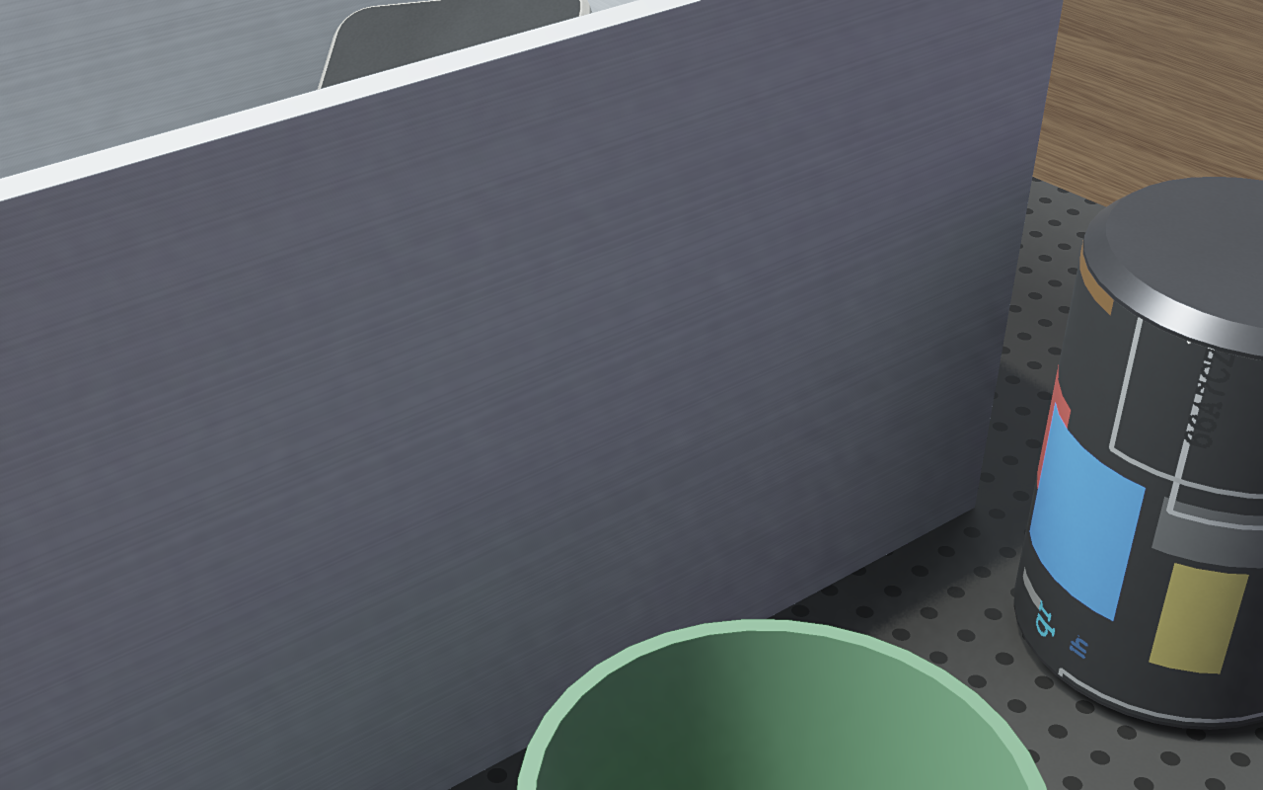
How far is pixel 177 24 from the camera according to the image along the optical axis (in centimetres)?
48.2

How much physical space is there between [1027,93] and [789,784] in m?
0.171

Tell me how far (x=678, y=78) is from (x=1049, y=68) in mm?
115

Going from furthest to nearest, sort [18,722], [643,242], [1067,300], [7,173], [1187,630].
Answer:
[1067,300] > [7,173] > [1187,630] > [643,242] > [18,722]

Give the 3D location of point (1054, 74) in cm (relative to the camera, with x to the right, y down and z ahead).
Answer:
(51.5, -39.0, 217.0)

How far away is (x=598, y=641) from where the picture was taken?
404 millimetres

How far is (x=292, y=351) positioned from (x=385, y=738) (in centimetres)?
10.3

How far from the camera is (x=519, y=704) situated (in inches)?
15.60

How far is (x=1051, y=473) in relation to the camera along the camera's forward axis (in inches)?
16.13

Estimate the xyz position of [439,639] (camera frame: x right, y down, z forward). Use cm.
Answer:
(-4.0, 5.1, 36.9)

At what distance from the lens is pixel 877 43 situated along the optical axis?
36.7 cm

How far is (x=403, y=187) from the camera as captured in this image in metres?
0.306

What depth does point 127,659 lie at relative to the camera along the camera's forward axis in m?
0.318

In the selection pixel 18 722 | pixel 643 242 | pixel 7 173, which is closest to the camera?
pixel 18 722

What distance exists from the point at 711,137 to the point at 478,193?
5.5cm

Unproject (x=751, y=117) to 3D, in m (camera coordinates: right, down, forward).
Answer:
(0.024, -0.055, 0.353)

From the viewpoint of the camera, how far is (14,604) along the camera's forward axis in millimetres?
296

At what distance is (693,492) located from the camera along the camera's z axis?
1.311ft

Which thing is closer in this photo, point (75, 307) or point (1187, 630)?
point (75, 307)

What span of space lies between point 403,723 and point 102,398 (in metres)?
0.116

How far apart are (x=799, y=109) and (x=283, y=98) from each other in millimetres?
206

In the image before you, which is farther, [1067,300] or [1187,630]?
[1067,300]
